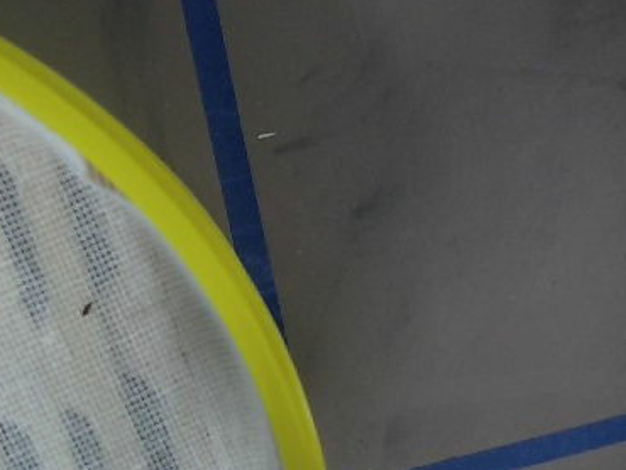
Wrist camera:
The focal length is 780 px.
Does pixel (34, 215) appear deeper in the image than pixel (444, 141)? Reply YES or NO.
NO.
Find the depth of pixel (307, 462). Don't use digits.
One hundred thirty-three millimetres.
Find the distance between pixel (599, 7) and the camera. Don't use digits.
Two hundred fifty-four millimetres.
What's the depth to pixel (477, 41)? Don't use digits.
Two hundred forty-nine millimetres.
Tell me the distance from the viewpoint to pixel (254, 26). Don't use digits.
Two hundred thirty-six millimetres.
Let me know the depth of pixel (615, 190). Don't use digits.
Two hundred sixty-five millimetres.
Let me check the distance from pixel (307, 462) to pixel (615, 190). Don't use digits.
One hundred seventy-four millimetres.
dist pixel (444, 141) to pixel (34, 215)? Don't use digits.
One hundred forty millimetres.
